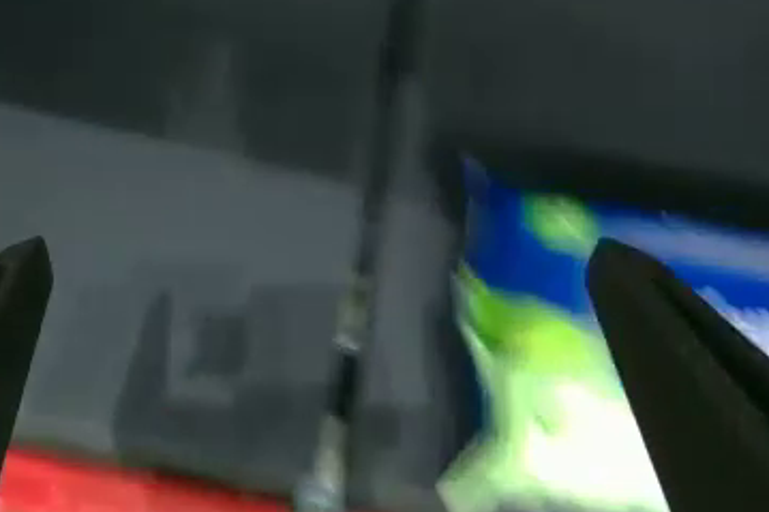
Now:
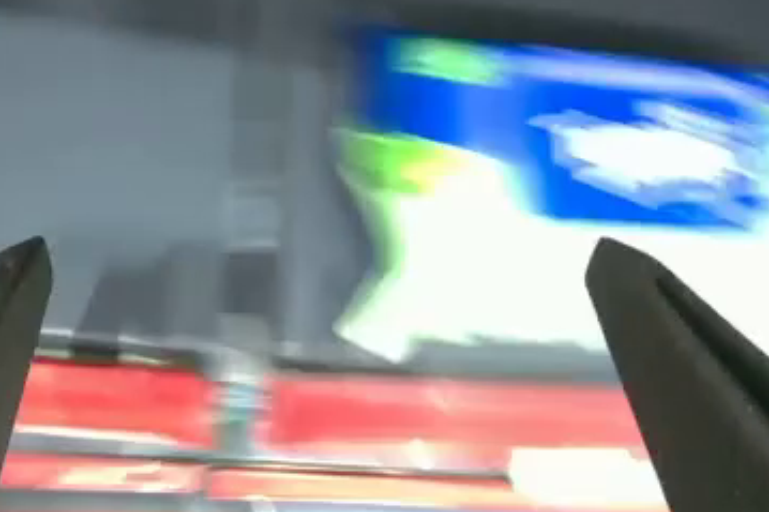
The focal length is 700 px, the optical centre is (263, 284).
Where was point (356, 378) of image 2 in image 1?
out of view
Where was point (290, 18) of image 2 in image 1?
[408, 153]
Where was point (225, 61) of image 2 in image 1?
[342, 193]
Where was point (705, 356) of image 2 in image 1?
on the gripper
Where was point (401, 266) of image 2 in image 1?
[508, 432]
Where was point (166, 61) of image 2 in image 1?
[285, 189]
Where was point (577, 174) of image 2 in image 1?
hidden
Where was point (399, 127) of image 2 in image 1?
[510, 288]
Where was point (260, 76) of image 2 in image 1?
[374, 210]
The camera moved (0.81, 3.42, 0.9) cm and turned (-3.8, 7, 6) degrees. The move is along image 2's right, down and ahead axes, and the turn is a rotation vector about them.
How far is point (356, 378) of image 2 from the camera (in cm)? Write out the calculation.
In image 1: out of view, so can't triangulate
Depth ≈ 27.7 cm
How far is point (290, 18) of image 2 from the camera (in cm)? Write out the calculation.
In image 1: (408, 153)
Lens distortion: small
Without the rotation = (408, 153) rotated by (3.8, -7, -6) degrees = (305, 97)
Shift in y = 97 − 18 = 79 px
Pixels from centre = 97 − 284 = -187 px
Depth = (focal length × move down − pixels from centre × move ahead) / shift = (700 × 3.42 − (-187) × 0.9) / 79 = (2394 − (-168.3)) / 79 = 2562.3 / 79 = 32.4 cm
